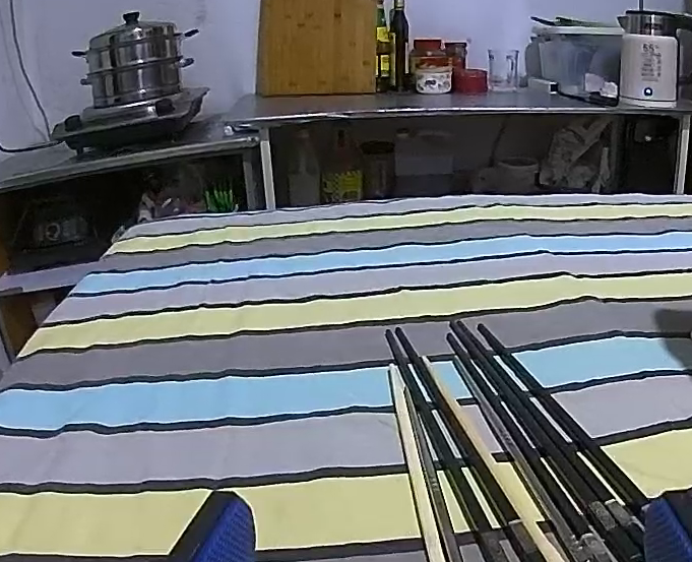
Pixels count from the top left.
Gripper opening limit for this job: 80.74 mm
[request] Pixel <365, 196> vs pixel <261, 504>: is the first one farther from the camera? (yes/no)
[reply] Yes.
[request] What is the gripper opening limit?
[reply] The gripper opening limit is 80.74 mm.
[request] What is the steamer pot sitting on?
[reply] The steamer pot is sitting on a dark cooktop in the corner.
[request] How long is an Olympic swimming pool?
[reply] An Olympic swimming pool is 50 metres long.
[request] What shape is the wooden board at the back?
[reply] Flat and rectangular.
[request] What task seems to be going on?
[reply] The gripper seems to be picking up or sorting chopsticks.
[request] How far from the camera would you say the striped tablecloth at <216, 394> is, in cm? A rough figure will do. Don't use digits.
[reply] Thirty-eight centimetres.
